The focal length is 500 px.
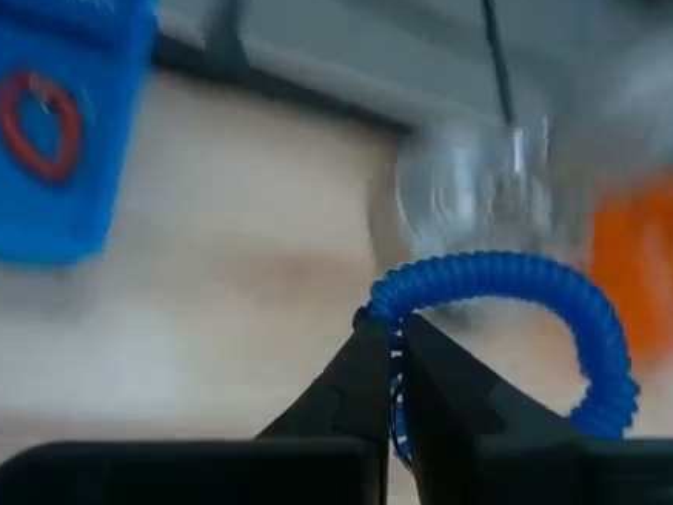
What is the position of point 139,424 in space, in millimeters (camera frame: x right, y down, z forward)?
(-87, 76, 222)

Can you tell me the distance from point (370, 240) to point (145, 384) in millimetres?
155

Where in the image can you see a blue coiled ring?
(518, 299)

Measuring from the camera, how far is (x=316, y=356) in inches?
10.69

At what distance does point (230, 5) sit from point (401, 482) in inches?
11.51

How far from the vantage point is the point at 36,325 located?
0.721 ft

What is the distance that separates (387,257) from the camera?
12.00 inches

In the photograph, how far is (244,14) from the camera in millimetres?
308

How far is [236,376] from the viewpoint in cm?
24.9

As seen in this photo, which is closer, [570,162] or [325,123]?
[570,162]

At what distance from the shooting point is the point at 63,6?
0.25 meters

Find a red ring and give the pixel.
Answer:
(37, 120)

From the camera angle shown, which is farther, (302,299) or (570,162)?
(302,299)

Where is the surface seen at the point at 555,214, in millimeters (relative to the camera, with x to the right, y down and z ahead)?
(119, -21, 267)

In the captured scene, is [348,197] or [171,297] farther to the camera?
[348,197]

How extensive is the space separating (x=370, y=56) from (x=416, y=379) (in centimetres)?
33.9

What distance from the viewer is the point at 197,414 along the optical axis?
0.23m

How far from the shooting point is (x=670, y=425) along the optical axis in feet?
1.25

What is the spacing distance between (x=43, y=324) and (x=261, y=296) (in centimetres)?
10.1
